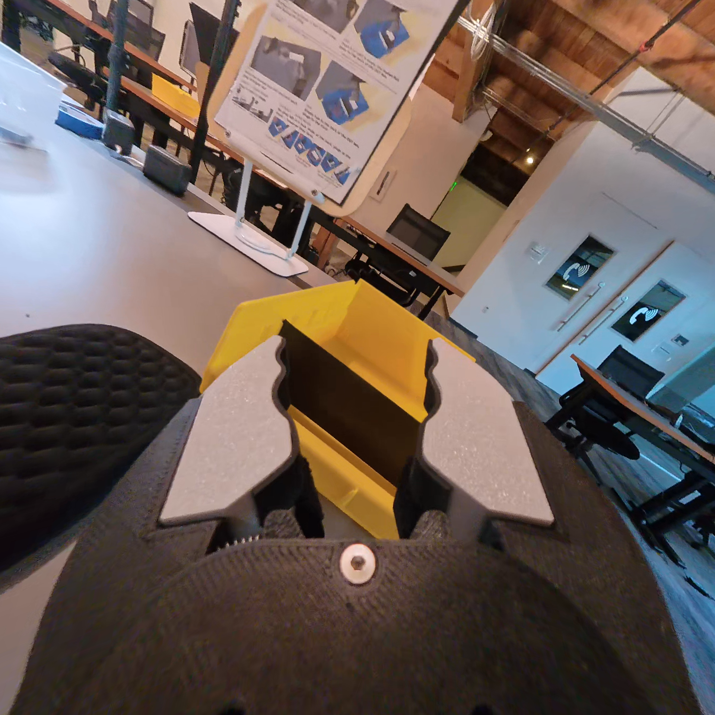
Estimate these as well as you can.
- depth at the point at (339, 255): 443.3 cm
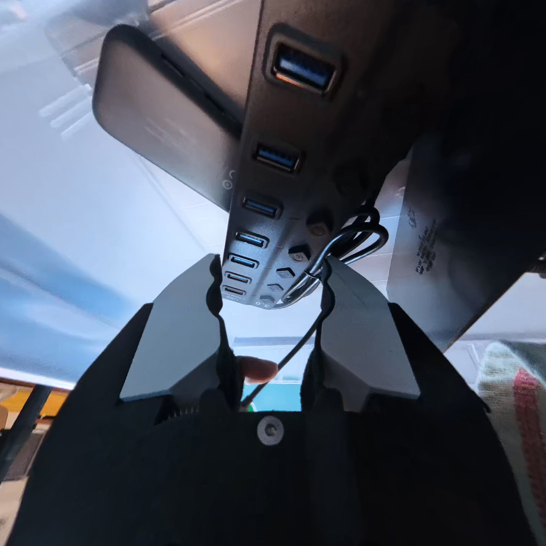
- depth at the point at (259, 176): 7.7 cm
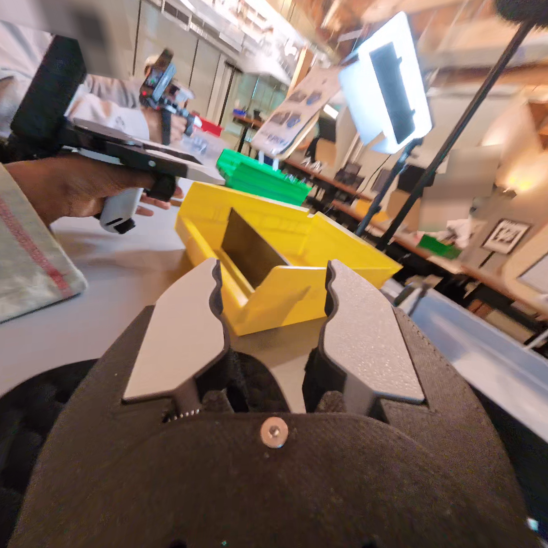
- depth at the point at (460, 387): 6.3 cm
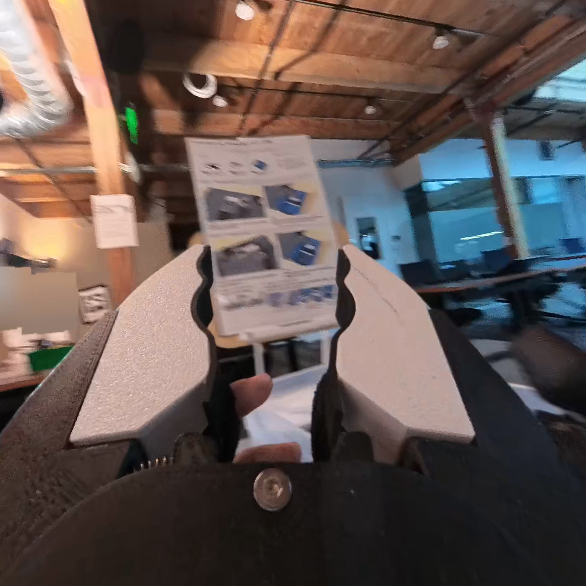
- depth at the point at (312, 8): 278.5 cm
